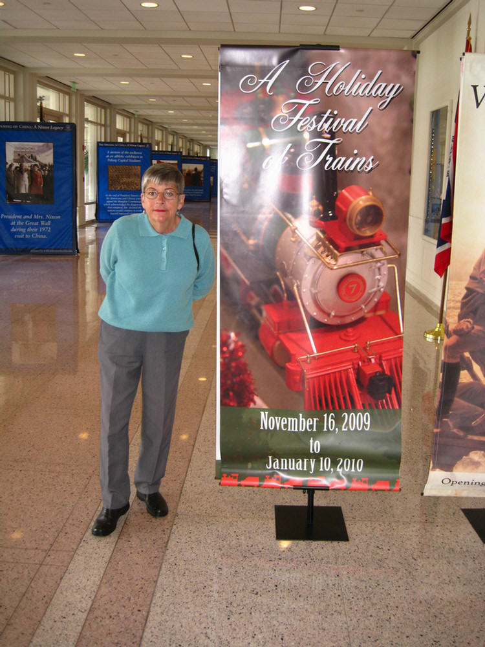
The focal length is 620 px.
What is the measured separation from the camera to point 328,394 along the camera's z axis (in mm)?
2471

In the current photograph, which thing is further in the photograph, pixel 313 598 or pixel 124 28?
pixel 124 28

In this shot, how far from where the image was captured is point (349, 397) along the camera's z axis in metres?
2.48

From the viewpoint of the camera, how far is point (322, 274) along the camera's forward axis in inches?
92.7

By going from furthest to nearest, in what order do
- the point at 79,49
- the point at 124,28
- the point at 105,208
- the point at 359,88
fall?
the point at 105,208
the point at 79,49
the point at 124,28
the point at 359,88

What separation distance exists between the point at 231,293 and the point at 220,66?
0.83 metres

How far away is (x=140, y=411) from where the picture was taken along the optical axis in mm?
4215

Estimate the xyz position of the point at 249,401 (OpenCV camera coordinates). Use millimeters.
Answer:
(27, 315, 2520)

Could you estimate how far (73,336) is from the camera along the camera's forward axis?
19.7 feet

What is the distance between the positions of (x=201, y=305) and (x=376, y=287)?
568 centimetres

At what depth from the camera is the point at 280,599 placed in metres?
2.29

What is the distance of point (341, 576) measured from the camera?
2.43 meters

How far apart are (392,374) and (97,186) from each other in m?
15.6

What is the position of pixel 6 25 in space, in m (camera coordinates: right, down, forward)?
(-3.82, -4.82, 10.08)

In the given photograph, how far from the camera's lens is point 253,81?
225 cm

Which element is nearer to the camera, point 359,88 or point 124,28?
point 359,88

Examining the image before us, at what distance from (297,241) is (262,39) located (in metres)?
8.72

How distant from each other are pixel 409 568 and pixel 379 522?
36cm

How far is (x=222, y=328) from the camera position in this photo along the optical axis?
2465 millimetres

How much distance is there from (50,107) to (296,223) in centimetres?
1684

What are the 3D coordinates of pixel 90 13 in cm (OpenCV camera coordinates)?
(-224, -455, 916)

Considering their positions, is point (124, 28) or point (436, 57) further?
point (124, 28)

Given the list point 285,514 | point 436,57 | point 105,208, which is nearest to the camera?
point 285,514
